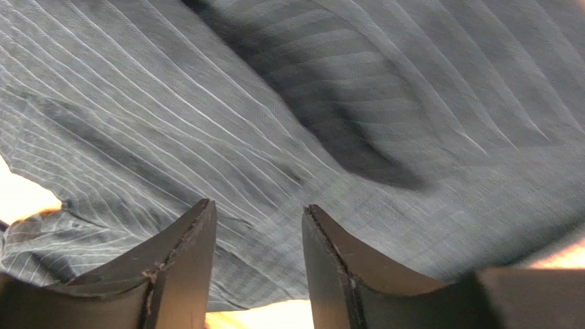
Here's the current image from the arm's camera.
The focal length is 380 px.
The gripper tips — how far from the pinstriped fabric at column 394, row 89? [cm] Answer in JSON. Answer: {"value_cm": 9.7}
